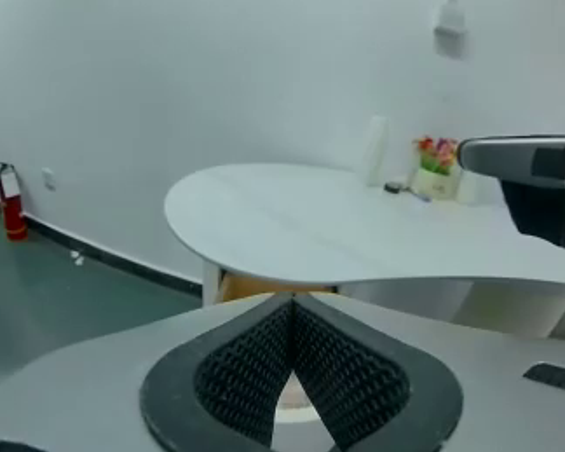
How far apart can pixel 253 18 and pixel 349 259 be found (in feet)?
2.632

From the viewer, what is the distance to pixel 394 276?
0.407 meters

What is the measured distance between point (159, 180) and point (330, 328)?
1.093 meters

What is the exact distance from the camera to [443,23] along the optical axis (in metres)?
0.588

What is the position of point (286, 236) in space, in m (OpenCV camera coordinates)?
(0.008, 0.019, 0.470)

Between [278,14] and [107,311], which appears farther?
[107,311]

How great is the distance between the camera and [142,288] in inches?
49.53

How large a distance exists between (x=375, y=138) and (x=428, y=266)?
0.422 m

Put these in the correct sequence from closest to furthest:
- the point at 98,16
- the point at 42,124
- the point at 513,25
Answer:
1. the point at 513,25
2. the point at 98,16
3. the point at 42,124

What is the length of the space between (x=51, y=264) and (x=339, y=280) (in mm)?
1580

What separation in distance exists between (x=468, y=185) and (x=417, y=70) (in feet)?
1.346

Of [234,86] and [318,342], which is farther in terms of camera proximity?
[234,86]

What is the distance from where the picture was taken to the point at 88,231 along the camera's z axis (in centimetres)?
124.8

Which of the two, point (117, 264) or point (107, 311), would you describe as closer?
point (107, 311)

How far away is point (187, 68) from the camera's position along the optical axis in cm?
80.1

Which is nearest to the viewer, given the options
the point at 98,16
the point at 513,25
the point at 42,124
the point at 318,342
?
the point at 318,342

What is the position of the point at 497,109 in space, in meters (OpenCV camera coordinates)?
(0.763, -0.371, 0.706)

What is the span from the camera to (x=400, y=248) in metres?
0.484

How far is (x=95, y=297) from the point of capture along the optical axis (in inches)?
45.11

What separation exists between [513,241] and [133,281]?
1.541 meters

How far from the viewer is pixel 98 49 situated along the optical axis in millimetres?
803

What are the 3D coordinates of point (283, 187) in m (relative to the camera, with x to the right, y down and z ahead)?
(0.002, -0.098, 0.673)

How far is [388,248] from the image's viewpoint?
480mm
